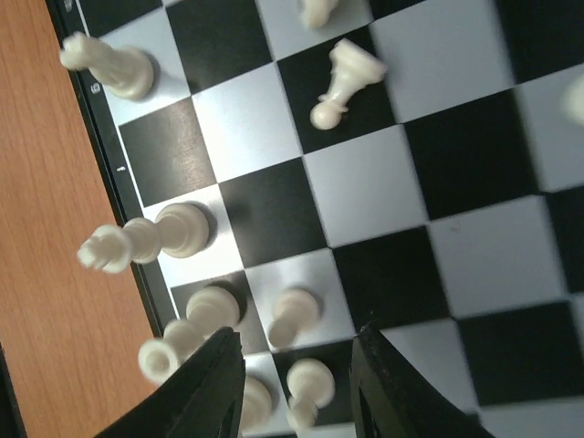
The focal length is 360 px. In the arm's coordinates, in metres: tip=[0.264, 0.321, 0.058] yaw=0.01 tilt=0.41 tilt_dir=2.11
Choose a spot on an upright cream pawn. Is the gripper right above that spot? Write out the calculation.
Upright cream pawn: at (310, 378)
Going straight down, the gripper lands at: (310, 316)
Error right in the image ~ 0.000 m
Error up in the image ~ -0.022 m
Image right, in the arm's axes = (cos(yaw), sin(yaw)) = (cos(0.01), sin(0.01)) = (1.000, 0.010)
Image up, in the arm's axes = (-sin(yaw), cos(yaw)) = (-0.010, 1.000)
Move = error right * image right + error up * image up = 0.000 * (1.000, 0.010) + (-0.022) * (-0.010, 1.000) = (0.000, -0.022) m
Goal = tip + move = (0.264, 0.321) + (0.000, -0.022) = (0.264, 0.299) m
Length of the move = sqrt(0.000**2 + (-0.022)**2) = 0.022 m
Lined up (within 0.02 m)? 0.022 >= 0.02, so no
